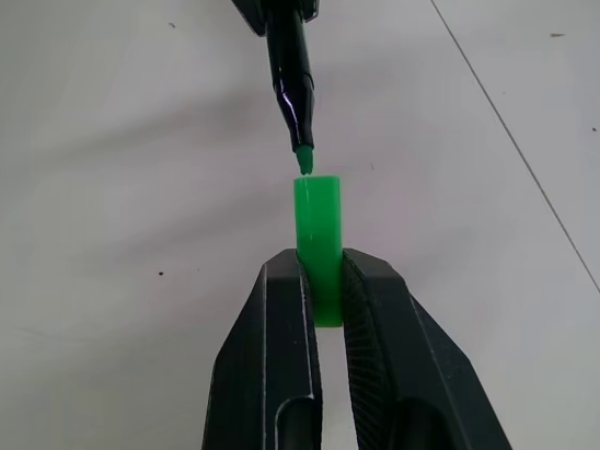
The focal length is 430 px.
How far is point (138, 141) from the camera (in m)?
0.198
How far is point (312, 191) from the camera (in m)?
0.097
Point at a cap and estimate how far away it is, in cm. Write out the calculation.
Pixel: (320, 232)
Endpoints: (317, 175), (322, 326)
Apparent size = √((322 - 317)² + (326 - 175)²) = 151 px
Real size ≈ 3.4 cm
Distance from the camera = focal length × real size / apparent size = 430 × 3.4 / 151 = 9.7 cm
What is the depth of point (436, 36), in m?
0.284
